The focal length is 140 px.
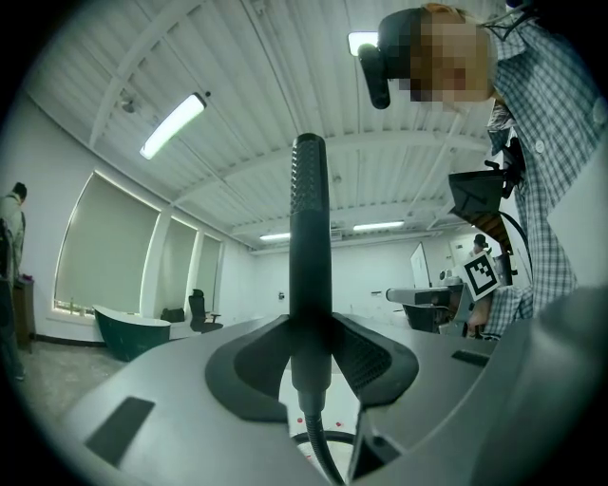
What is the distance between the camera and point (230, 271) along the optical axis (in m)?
3.990

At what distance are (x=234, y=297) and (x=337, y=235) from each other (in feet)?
11.973

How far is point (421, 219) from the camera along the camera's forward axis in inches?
125.31

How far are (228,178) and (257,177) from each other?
49.7 cm

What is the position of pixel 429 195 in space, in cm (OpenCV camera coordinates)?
(268.6, -103.7, 250.9)

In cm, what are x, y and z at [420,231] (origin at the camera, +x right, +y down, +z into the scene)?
(340.3, -33.1, 368.1)

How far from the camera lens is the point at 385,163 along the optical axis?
1.931m

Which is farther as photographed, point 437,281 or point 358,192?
point 437,281

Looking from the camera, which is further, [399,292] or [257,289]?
[257,289]

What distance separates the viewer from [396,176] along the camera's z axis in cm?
215.7

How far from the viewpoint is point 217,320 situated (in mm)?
3189

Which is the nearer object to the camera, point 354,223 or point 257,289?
point 354,223

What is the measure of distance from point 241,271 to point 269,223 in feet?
6.734

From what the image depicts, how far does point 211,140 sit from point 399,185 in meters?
3.181

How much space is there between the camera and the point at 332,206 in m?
3.116

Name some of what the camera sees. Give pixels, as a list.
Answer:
- hose (326, 455)

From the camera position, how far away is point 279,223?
11.484 feet

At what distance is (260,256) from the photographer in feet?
16.652
